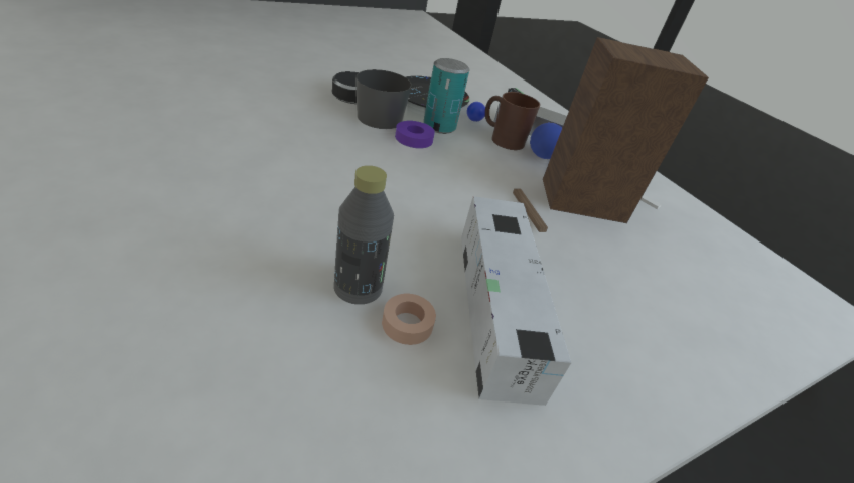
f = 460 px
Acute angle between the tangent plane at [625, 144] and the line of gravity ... 0°
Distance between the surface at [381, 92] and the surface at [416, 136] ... 9.7 cm
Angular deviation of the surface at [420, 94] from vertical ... 90°
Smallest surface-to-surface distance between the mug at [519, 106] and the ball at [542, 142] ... 0.6 cm
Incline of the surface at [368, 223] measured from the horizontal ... 64°
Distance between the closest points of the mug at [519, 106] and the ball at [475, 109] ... 1.9 cm
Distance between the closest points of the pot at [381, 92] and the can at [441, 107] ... 3.4 cm
